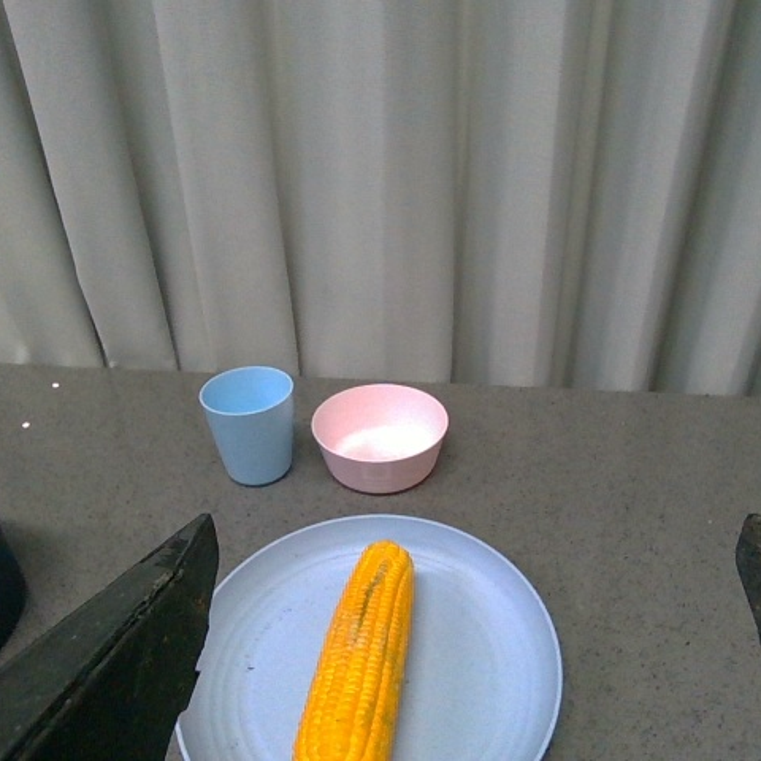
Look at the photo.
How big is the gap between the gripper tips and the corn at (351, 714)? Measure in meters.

about 0.258m

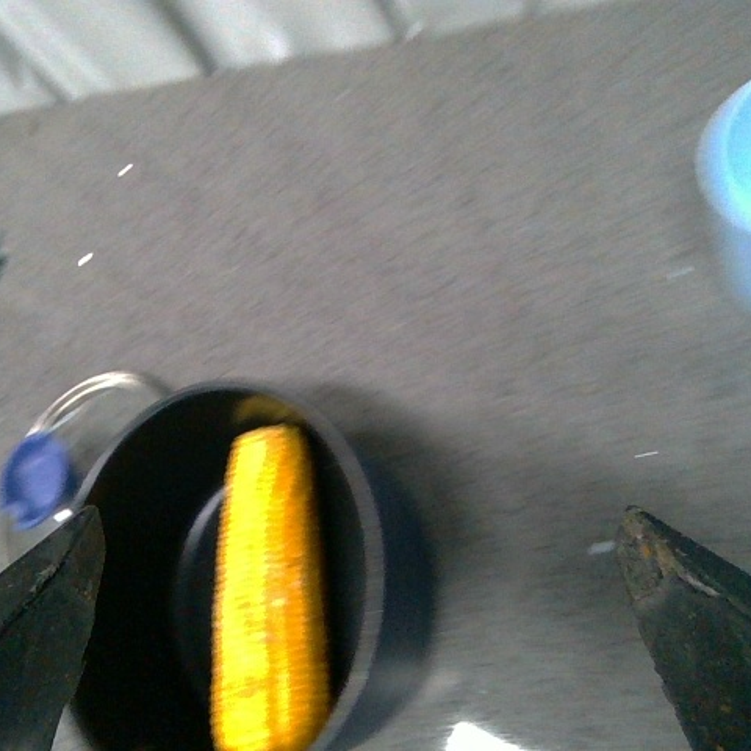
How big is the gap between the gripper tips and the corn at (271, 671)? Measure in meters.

about 0.191m

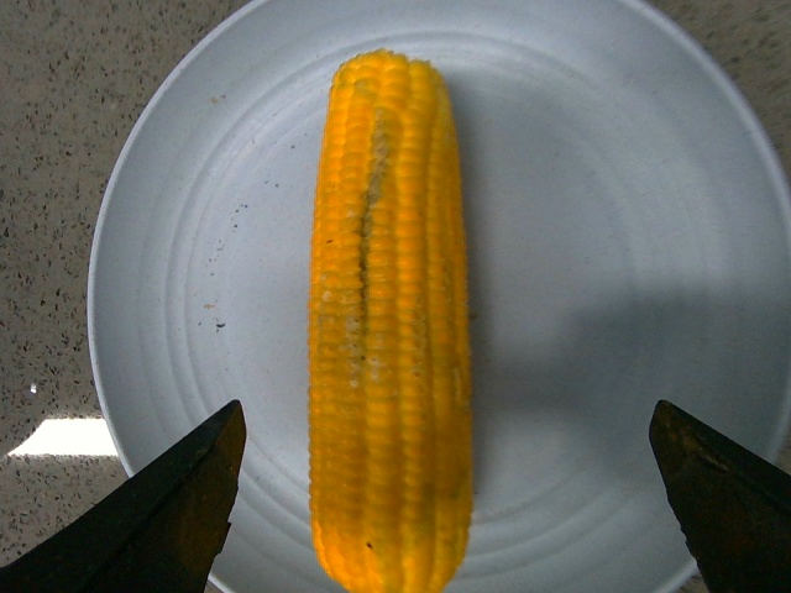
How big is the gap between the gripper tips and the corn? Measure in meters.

about 0.031m

